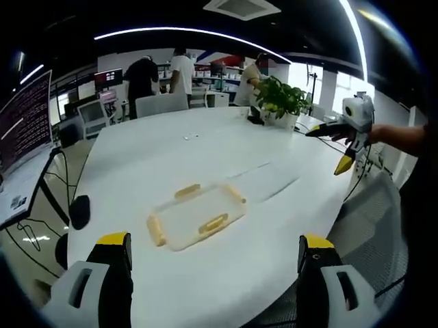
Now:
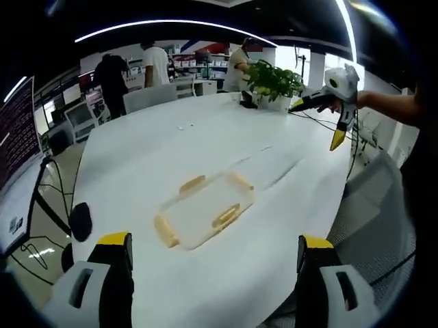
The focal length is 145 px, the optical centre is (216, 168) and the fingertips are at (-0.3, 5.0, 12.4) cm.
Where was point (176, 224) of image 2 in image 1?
[167, 226]
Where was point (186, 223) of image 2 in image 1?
[176, 226]
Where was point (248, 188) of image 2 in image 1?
[240, 201]
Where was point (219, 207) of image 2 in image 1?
[208, 215]
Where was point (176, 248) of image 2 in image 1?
[163, 248]
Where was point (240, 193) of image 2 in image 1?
[233, 204]
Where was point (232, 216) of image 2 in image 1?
[219, 225]
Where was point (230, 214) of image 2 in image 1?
[217, 222]
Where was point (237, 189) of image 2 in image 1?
[230, 200]
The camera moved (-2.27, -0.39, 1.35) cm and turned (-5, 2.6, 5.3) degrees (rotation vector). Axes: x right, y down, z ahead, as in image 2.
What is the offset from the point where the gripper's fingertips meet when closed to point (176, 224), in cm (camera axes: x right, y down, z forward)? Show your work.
Match in image 1: (167, 226)
Lens distortion: too large to triangulate
Estimated depth ≈ 23.9 cm
Right of the camera ≈ -7.2 cm
Down from the camera ≈ 9.9 cm
From the fingertips = (right, down, depth) − fingertips = (-7.2, 9.9, 23.9) − (-0.3, 5.0, 12.4) = (-6.9, 4.9, 11.5) cm
Between the fingers? no
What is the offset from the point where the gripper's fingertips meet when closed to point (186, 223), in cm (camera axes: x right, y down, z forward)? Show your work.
Match in image 1: (176, 226)
Lens distortion: too large to triangulate
Estimated depth ≈ 24.1 cm
Right of the camera ≈ -5.4 cm
Down from the camera ≈ 9.7 cm
From the fingertips = (right, down, depth) − fingertips = (-5.4, 9.7, 24.1) − (-0.3, 5.0, 12.4) = (-5.1, 4.7, 11.7) cm
Between the fingers? no
